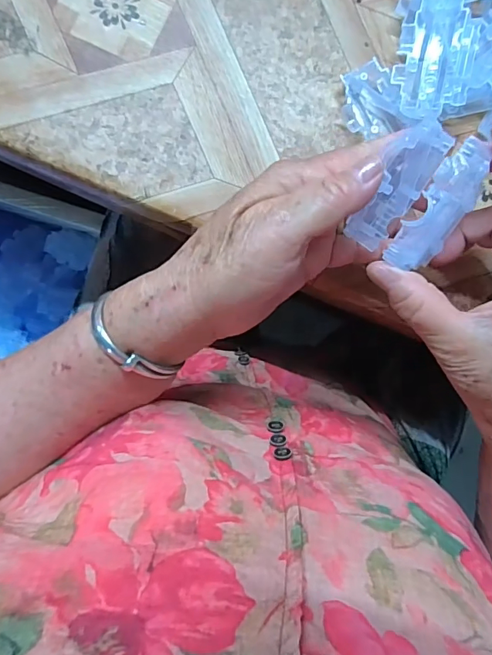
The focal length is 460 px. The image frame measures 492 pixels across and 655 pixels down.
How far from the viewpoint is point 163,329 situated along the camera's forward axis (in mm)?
219

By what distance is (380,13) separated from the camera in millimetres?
274

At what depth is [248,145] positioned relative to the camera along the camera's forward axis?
27.9 cm

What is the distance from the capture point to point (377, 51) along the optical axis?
276 millimetres

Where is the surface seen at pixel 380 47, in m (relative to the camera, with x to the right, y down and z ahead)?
(0.087, -0.182, 0.276)

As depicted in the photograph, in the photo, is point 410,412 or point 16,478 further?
point 410,412

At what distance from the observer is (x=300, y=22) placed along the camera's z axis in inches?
10.83

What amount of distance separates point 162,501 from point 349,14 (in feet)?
1.001

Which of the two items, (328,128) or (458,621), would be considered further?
(328,128)

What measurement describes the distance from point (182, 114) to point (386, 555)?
27.4 centimetres

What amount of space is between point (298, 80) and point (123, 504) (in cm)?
26.0

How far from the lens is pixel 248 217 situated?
0.196 meters

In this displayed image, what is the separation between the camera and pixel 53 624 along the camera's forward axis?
0.179m

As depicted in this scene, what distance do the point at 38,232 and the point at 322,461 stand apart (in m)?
0.542

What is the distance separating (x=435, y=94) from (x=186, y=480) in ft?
0.848

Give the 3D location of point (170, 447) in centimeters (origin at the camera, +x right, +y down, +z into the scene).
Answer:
(-3.8, 6.1, 24.7)

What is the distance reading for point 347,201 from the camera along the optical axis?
19.6 centimetres

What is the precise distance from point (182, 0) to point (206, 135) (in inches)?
3.39

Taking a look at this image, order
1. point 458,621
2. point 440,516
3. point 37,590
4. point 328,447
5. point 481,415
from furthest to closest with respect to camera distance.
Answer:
point 328,447 → point 440,516 → point 481,415 → point 458,621 → point 37,590

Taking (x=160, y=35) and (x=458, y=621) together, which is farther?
(x=160, y=35)

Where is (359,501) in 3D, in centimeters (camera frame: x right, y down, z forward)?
(6.4, 9.6, 25.7)

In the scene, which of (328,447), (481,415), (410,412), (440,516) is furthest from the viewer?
(410,412)

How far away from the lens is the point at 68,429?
249 millimetres
